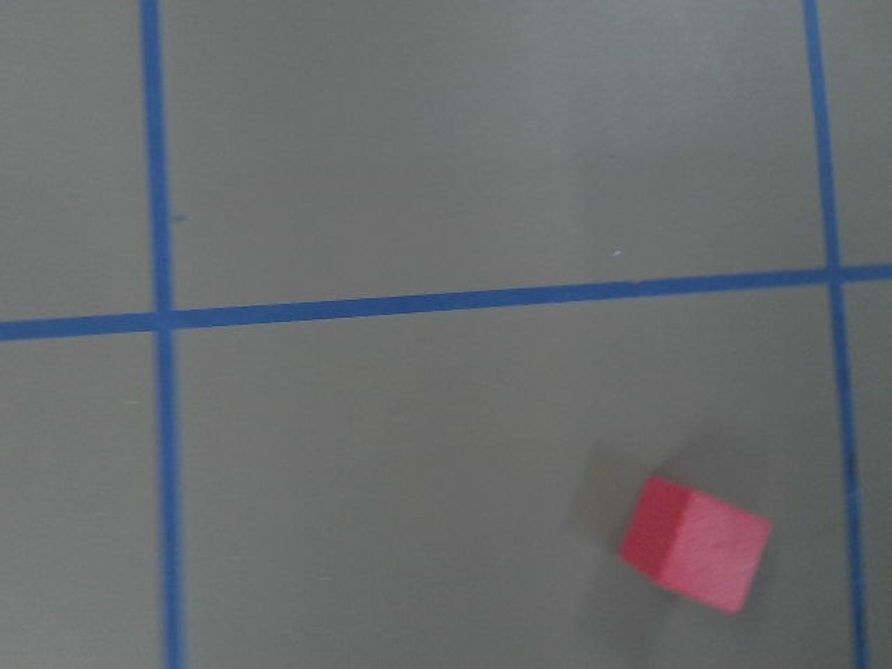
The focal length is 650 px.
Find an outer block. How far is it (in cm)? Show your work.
Pixel: (698, 544)
Edges: (676, 591), (713, 496)
Size in pixels = sqrt((713 - 676)^2 + (591 - 496)^2) = 102 px
Real size: about 5.3 cm
Distance from the camera = focal length * real size / size in pixels = 650 * 5.3 / 102 = 33.8 cm
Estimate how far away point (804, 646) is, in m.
0.399
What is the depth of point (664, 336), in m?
0.391
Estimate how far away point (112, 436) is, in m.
0.343
